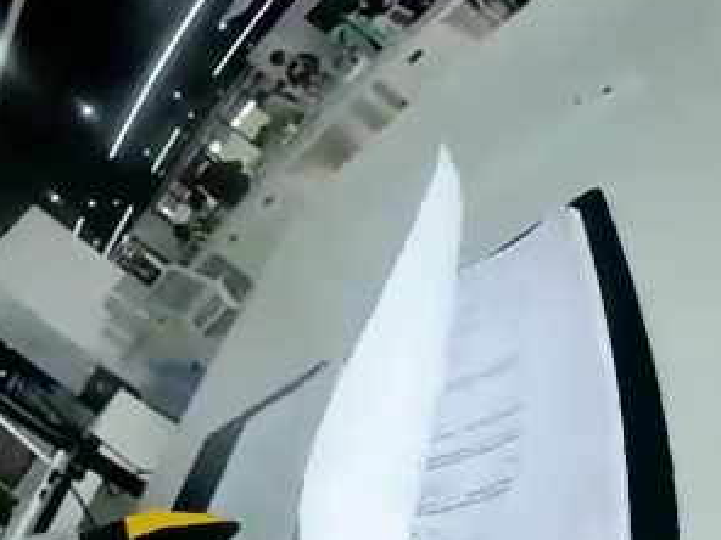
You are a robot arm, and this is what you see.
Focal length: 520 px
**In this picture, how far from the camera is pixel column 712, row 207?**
Around 7.8 in

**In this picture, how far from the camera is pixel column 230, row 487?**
Around 15.7 in

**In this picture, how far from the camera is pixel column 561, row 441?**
Around 6.9 in

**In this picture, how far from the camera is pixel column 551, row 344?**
Around 8.7 in

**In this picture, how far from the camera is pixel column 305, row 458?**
Around 12.9 in

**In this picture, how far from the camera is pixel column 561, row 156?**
Around 13.7 in

